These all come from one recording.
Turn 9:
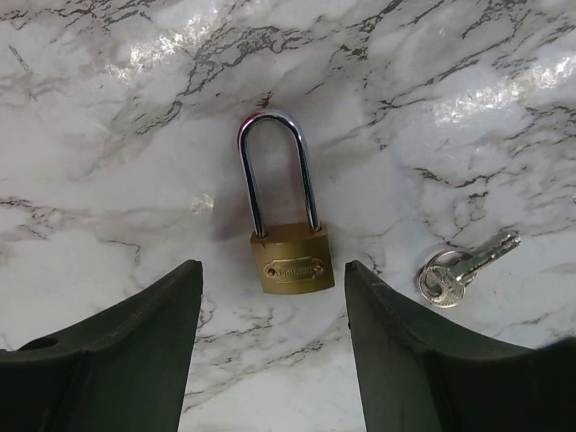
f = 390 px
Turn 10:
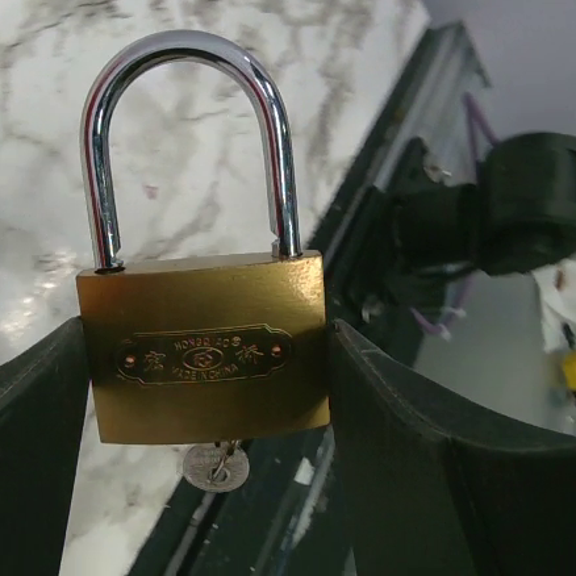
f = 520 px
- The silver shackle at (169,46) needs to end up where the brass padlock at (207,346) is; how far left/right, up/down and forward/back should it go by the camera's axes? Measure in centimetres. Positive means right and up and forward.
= [0.9, -7.6, 0.8]
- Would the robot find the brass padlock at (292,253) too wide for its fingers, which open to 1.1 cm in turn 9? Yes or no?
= Yes.
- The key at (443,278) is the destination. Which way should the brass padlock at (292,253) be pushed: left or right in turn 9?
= right
